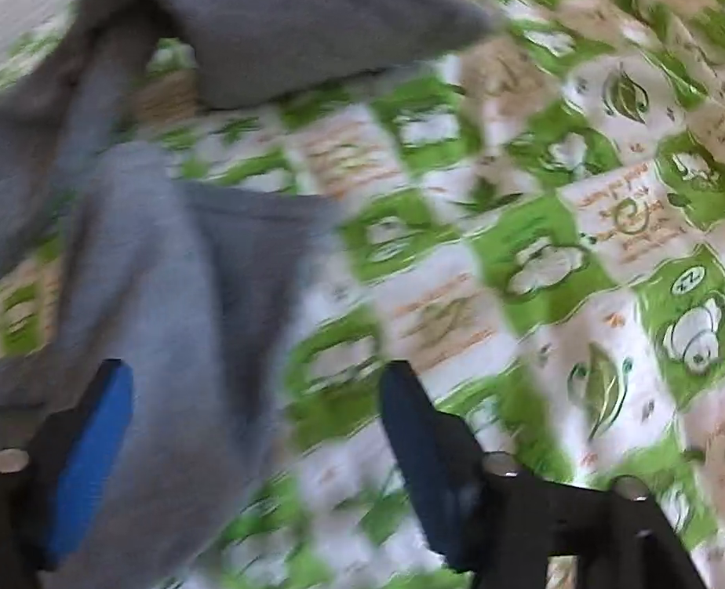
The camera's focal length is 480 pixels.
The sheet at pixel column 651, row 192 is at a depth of 14.7 cm.
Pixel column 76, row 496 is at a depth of 7.0 cm.
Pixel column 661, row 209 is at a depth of 14.4 cm.
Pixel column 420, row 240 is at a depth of 17.1 cm.
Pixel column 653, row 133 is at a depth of 15.4 cm.
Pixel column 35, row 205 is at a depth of 21.5 cm.
